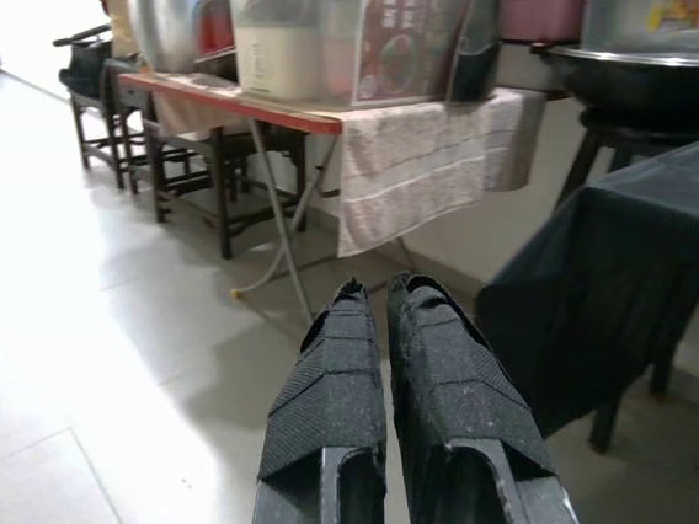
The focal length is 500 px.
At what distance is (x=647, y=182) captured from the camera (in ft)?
1.68

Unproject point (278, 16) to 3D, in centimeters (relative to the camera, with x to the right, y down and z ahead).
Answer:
(-11.7, -40.8, 83.1)

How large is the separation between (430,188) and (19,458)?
1.02m

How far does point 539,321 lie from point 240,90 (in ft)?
2.46

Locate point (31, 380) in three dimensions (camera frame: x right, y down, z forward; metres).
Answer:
(-0.801, 0.299, 1.276)

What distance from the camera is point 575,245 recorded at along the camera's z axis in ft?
1.69

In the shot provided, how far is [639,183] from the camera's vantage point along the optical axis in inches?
20.09

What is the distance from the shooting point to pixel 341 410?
0.06m

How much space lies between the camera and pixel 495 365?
73 millimetres

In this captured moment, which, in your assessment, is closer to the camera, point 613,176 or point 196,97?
point 613,176

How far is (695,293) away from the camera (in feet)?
3.84

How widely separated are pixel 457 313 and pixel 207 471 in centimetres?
111.5

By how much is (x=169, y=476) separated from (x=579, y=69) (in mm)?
1120

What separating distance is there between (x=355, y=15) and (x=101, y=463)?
1004 mm

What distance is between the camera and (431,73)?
2.926ft

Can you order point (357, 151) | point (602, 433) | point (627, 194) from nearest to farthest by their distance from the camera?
point (627, 194)
point (357, 151)
point (602, 433)

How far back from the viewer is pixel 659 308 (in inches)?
39.94

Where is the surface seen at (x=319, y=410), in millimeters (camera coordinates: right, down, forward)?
(-4, 18, 63)

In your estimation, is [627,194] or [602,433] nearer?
[627,194]

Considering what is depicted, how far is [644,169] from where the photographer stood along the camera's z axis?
0.55 m

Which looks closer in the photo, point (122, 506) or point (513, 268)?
point (513, 268)

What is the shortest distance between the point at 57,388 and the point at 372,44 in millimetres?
1108

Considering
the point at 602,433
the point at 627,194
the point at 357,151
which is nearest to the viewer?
the point at 627,194
